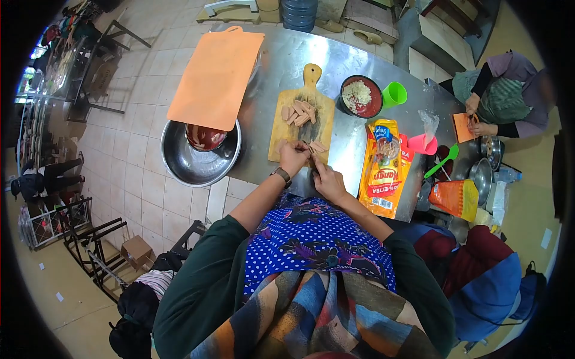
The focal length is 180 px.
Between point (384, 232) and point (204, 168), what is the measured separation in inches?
21.98

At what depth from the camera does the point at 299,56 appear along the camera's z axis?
0.55 m

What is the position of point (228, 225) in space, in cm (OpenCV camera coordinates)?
(-11.6, 9.7, 34.4)

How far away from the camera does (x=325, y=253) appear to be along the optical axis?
21.4cm

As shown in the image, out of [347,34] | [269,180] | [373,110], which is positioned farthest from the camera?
[347,34]

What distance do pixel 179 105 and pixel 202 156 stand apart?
189mm

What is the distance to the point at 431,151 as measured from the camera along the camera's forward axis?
473 millimetres

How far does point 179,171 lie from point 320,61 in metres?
0.61

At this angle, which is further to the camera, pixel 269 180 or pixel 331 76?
pixel 331 76

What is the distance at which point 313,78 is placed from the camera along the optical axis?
0.54 meters

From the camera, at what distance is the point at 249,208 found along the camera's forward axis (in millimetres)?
382

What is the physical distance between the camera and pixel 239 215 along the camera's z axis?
0.37 metres

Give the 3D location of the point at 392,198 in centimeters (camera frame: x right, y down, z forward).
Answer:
(37.8, 7.7, 57.9)

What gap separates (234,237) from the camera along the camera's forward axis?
32.8 centimetres

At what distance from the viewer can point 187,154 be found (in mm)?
553

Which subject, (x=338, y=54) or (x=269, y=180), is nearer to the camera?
(x=269, y=180)

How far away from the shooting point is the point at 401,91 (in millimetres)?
466

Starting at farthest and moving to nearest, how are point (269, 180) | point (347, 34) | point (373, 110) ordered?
point (347, 34) > point (373, 110) > point (269, 180)

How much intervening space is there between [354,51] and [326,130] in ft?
1.16

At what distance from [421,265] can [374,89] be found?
52.5 cm

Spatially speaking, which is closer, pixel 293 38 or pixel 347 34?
pixel 293 38

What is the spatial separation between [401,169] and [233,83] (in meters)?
0.63

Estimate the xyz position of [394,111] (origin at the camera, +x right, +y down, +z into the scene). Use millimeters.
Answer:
(393, -239, 560)
